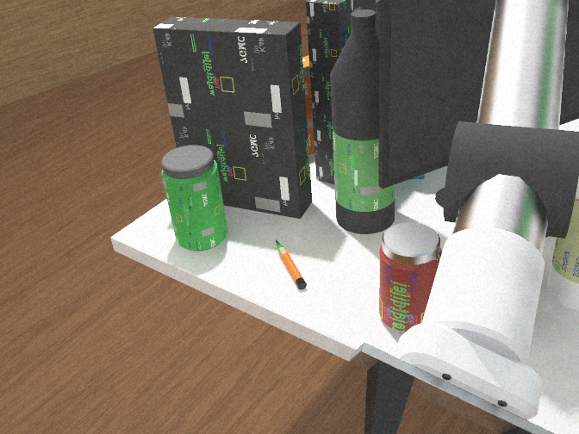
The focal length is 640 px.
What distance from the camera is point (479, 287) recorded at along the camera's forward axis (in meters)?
0.383

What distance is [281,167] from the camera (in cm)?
94.6

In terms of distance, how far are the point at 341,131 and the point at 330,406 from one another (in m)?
1.044

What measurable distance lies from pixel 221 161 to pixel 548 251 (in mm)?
484

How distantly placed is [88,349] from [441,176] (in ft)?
4.347

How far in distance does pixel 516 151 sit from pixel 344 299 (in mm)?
429

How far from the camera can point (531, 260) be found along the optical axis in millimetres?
400

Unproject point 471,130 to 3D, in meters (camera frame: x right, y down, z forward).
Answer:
(0.128, -0.061, 0.457)

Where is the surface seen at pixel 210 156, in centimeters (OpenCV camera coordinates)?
(-11.0, -8.5, 88.4)

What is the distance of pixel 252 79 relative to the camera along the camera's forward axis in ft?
2.885

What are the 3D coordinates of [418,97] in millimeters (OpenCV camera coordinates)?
(155, -144, 780)

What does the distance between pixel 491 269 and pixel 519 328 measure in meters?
0.037

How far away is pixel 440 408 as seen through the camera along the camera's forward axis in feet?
5.499

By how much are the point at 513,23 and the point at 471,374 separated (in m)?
0.298

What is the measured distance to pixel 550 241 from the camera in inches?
35.38

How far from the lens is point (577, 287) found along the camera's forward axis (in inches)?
30.32

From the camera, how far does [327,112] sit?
3.249 feet

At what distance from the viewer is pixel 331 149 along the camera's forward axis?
3.364 feet
